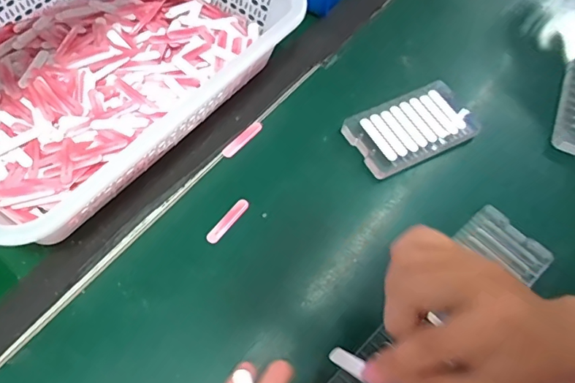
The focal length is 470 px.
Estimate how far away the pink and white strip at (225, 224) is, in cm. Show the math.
Opposite edges: (247, 200), (208, 242)
Actual size ≈ 5.0 cm
Apparent size = √((247 − 208)² + (242 − 200)²) = 57 px
Distance from the camera = focal length × actual size / apparent size = 470 × 5.0 / 57 = 41.2 cm
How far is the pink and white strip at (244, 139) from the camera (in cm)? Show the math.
Opposite edges: (223, 156), (261, 123)
Actual size ≈ 4.9 cm
Apparent size = √((261 − 223)² + (156 − 123)²) = 50 px
Distance from the camera = focal length × actual size / apparent size = 470 × 4.9 / 50 = 46.1 cm
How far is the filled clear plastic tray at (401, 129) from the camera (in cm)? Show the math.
Opposite edges: (362, 157), (467, 110)
Actual size ≈ 11.3 cm
Apparent size = √((467 − 362)² + (157 − 110)²) = 115 px
Distance from the camera = focal length × actual size / apparent size = 470 × 11.3 / 115 = 46.2 cm
